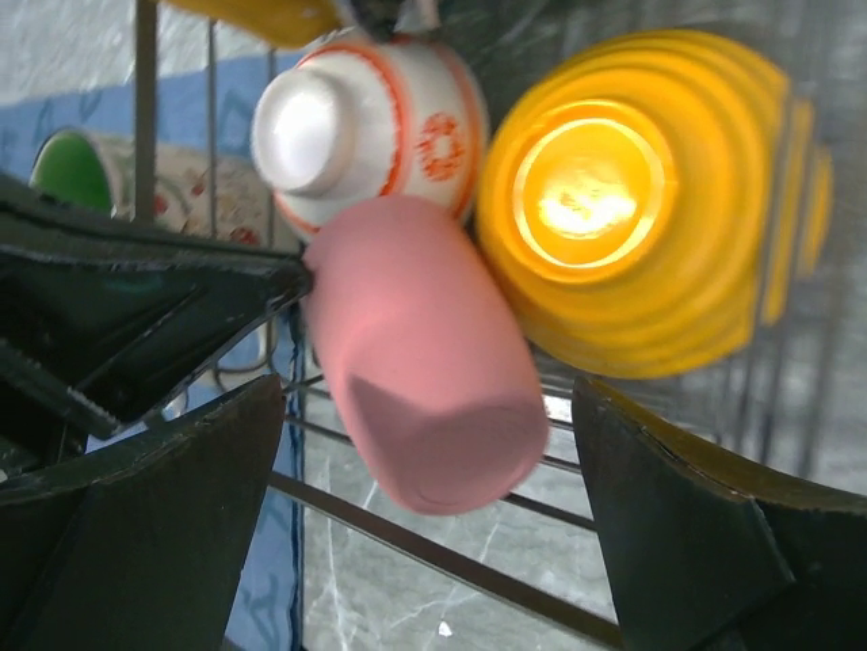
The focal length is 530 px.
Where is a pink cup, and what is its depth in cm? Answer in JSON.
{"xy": [426, 360], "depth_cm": 15.7}
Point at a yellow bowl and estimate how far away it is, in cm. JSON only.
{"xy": [625, 197], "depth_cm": 15.5}
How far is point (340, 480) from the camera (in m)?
0.335
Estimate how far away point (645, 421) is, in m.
0.106
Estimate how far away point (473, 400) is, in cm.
15.0
